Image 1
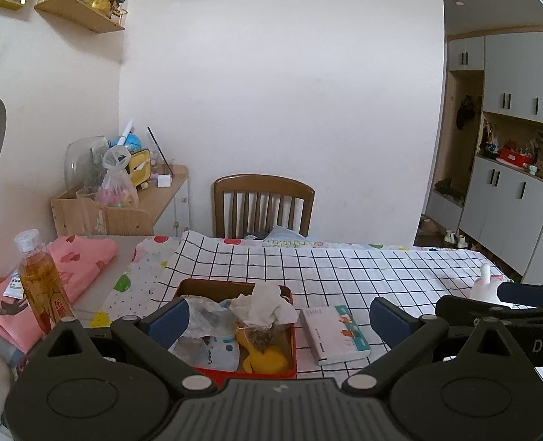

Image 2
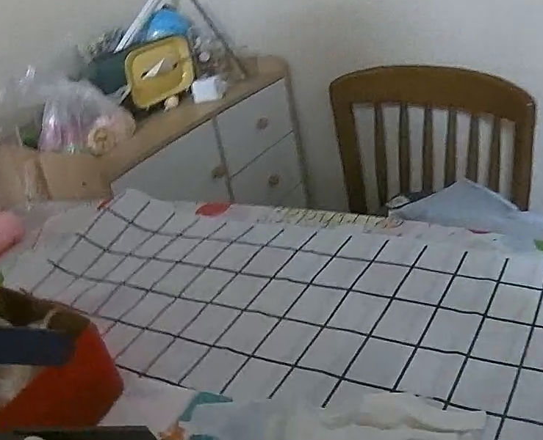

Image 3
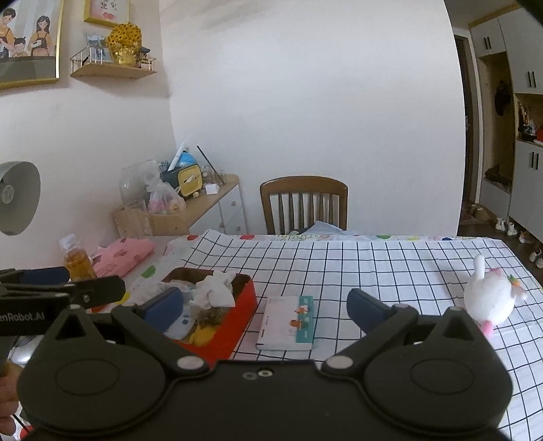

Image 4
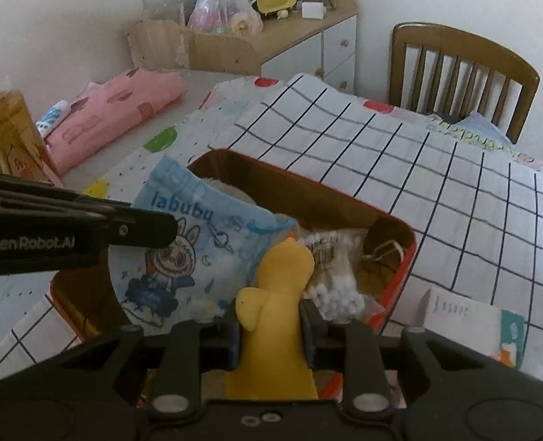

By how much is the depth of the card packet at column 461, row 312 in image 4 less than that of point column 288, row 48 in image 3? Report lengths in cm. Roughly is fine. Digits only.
82

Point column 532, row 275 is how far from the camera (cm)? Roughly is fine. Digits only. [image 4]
24

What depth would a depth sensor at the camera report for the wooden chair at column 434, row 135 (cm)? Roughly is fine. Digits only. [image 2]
112

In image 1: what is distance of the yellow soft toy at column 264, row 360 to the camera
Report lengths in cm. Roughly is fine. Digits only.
33

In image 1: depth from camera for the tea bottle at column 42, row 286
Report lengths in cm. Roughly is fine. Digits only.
29

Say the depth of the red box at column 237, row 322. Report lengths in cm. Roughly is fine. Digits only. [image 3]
39

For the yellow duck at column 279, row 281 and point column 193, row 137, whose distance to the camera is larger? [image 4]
point column 193, row 137

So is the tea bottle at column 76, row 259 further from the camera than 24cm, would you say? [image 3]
Yes

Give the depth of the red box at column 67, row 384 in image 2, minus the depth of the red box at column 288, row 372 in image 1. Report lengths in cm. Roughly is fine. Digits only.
5

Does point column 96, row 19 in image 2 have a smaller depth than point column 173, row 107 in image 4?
No

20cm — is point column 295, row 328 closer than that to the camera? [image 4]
Yes

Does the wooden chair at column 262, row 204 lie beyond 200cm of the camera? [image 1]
No

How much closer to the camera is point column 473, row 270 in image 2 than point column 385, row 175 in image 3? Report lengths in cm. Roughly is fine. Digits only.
74

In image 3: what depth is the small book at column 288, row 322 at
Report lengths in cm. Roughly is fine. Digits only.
39

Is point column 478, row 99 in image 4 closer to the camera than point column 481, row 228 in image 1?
Yes

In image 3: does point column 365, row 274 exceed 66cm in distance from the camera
No

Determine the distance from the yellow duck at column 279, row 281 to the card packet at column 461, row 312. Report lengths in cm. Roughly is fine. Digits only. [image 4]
15

